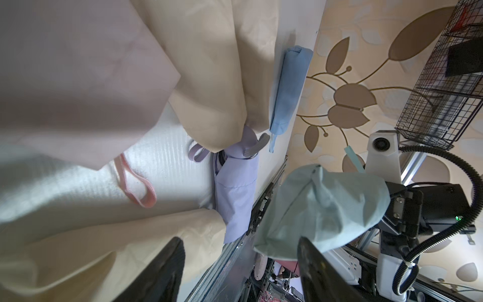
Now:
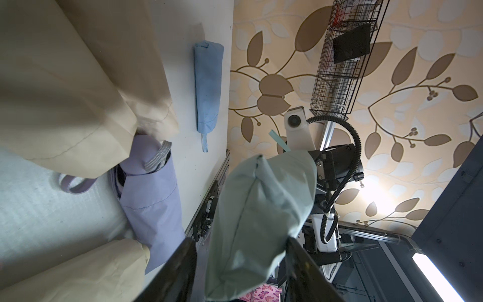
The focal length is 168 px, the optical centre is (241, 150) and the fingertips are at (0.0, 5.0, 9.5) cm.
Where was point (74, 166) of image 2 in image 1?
[210, 140]
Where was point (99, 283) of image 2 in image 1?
[202, 238]
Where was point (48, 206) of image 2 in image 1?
[179, 167]
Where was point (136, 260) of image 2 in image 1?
[220, 230]
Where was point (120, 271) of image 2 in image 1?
[212, 234]
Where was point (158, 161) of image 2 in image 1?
[256, 151]
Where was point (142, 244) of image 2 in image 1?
[222, 218]
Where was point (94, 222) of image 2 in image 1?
[196, 188]
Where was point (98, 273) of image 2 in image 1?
[201, 229]
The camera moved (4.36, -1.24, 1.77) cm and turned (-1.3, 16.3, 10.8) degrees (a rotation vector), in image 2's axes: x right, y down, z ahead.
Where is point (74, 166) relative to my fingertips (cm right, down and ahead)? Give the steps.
Match in image 1: (210, 140)
Lens distortion: small
Corrected for the turn = (210, 140) rotated by (1.3, -16.3, -10.8) degrees = (155, 146)
Disparity in x = 155 - 74 = 81 px
Pixels from centre = 155 - 241 = -86 px
Depth = (focal length × move right - pixels from centre × move ahead) / disparity = (168 × 4.36 - (-86) × 1.77) / 81 = (732.48 - (-152.22)) / 81 = 884.7 / 81 = 10.9 cm
Right of the camera = (x - centre x) × depth / focal length = (74 - 241) × 10.9 / 168 = -10.8 cm
Down from the camera = (y - centre y) × depth / focal length = (166 - 150) × 10.9 / 168 = 1.0 cm
From the fingertips = (right, down, depth) - fingertips = (-10.8, 1.0, 10.9) - (0.0, 5.0, 9.5) = (-10.8, -4.0, 1.4) cm
Between the fingers? no
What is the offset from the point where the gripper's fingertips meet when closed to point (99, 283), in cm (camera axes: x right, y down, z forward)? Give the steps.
Match in image 1: (202, 238)
Lens distortion: small
Corrected for the turn = (202, 238) rotated by (1.3, -16.3, -10.8) degrees = (167, 253)
Disparity in x = 167 - 99 = 68 px
Pixels from centre = 167 - 241 = -74 px
Depth = (focal length × move right - pixels from centre × move ahead) / disparity = (168 × 4.36 - (-74) × 1.77) / 68 = (732.48 - (-130.98)) / 68 = 863.46 / 68 = 12.7 cm
Right of the camera ≈ -10.7 cm
Down from the camera ≈ 9.4 cm
From the fingertips = (right, down, depth) - fingertips = (-10.7, 9.4, 12.7) - (0.0, 5.0, 9.5) = (-10.7, 4.4, 3.2) cm
Between the fingers? no
